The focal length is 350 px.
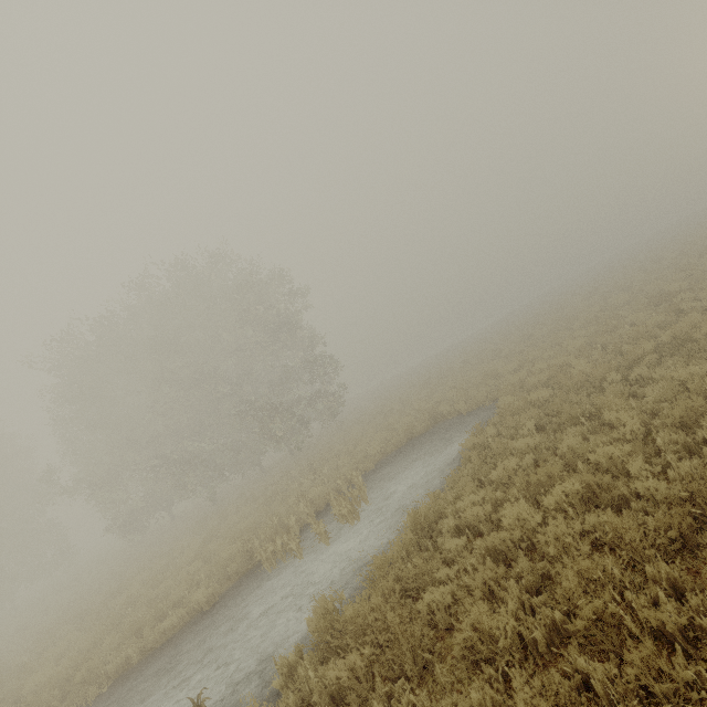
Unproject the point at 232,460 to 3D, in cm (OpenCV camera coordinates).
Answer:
(-857, 755, 2503)

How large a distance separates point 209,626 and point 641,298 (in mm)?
19820

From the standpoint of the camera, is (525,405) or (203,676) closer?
(203,676)

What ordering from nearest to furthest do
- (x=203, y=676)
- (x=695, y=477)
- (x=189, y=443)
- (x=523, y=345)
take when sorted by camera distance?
(x=695, y=477) < (x=203, y=676) < (x=523, y=345) < (x=189, y=443)

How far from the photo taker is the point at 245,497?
21.3 meters

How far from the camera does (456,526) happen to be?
22.5 feet

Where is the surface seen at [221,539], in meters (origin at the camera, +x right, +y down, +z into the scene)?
(-5.92, 8.34, 15.84)

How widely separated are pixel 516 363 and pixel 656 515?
43.8 ft

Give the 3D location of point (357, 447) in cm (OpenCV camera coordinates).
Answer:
(19, 464, 1738)

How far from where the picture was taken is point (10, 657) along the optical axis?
48.7 feet

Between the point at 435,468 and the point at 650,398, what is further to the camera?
the point at 435,468

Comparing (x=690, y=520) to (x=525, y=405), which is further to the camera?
(x=525, y=405)

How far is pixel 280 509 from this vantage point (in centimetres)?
1424

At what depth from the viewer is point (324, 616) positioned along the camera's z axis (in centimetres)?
588

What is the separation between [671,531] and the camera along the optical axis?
4.08 metres

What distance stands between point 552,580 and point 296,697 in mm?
3837

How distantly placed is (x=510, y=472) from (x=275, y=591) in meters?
6.57

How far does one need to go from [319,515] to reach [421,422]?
21.1 feet

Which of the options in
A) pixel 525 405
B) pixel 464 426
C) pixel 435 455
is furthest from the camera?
pixel 464 426

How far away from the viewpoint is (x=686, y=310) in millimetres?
11125

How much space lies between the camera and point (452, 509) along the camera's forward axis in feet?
23.9

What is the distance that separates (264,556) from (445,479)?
5.61 metres

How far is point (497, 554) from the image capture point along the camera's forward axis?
562 cm
